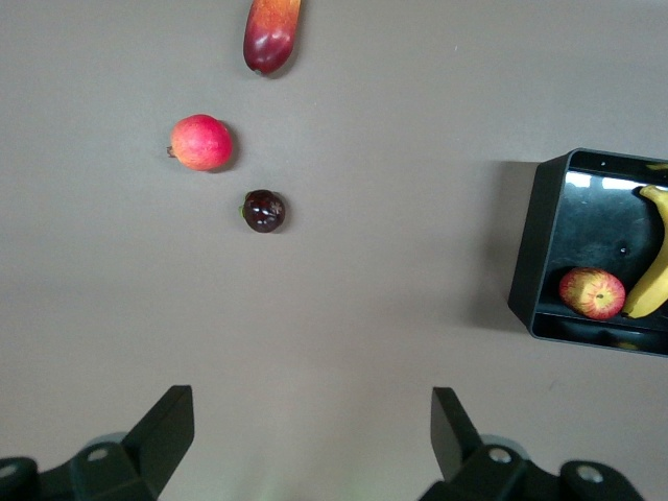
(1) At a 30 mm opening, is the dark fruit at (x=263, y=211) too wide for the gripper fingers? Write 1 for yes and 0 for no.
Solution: 1
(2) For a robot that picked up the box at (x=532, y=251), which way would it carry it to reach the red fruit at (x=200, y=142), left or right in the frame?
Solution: left
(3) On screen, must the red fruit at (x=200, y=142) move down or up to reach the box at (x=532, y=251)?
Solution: down
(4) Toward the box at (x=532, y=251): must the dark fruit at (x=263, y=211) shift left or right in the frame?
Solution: right
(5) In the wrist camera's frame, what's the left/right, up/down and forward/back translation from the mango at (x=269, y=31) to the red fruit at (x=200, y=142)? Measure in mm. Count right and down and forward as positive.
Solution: [-94, 138, 18]
